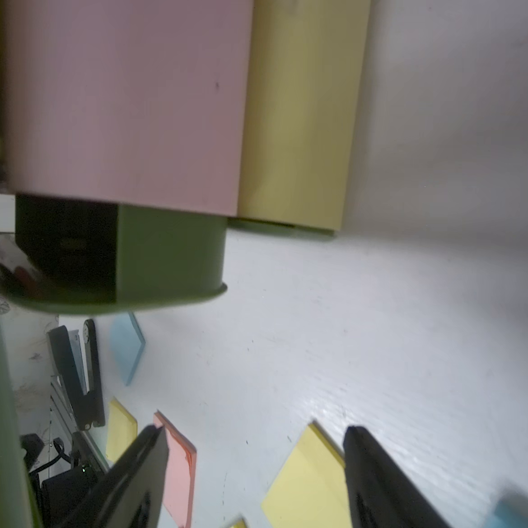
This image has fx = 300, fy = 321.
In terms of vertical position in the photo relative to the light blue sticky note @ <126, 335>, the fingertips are further down.
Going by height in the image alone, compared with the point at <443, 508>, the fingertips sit higher.
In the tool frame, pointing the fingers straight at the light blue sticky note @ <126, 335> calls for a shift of 0.154 metres to the left and 0.151 metres down.
